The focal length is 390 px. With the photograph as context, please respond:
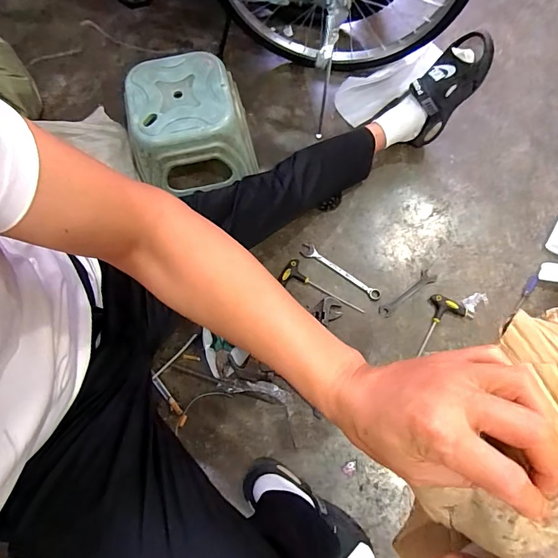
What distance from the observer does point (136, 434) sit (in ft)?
1.416

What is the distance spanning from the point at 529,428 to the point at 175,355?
752mm

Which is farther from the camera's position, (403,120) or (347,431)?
(403,120)

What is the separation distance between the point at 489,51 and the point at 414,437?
853 millimetres

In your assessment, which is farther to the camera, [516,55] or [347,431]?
[516,55]

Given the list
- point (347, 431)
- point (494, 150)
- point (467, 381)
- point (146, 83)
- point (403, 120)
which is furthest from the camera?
point (494, 150)

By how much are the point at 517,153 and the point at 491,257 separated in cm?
29.8

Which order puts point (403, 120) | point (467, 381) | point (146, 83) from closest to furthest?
point (467, 381) → point (146, 83) → point (403, 120)

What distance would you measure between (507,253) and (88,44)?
125.9 centimetres

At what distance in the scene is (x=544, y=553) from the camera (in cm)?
23.3

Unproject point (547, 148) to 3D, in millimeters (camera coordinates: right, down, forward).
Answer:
(687, -335, 1007)

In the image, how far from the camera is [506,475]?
0.714 feet

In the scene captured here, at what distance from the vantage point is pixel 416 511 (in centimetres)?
34.5

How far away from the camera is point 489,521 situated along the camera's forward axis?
242mm

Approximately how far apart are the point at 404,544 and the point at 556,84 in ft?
4.036

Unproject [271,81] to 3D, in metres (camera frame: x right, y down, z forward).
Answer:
(-0.021, -0.545, 1.082)

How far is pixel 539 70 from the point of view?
1.071 metres

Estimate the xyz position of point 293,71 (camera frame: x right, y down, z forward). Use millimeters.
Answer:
(41, -579, 1093)

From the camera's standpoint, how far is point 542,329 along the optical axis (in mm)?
298

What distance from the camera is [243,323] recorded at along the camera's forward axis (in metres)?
0.328

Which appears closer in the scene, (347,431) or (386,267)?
(347,431)

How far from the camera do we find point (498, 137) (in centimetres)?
101.7

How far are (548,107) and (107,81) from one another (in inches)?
47.18
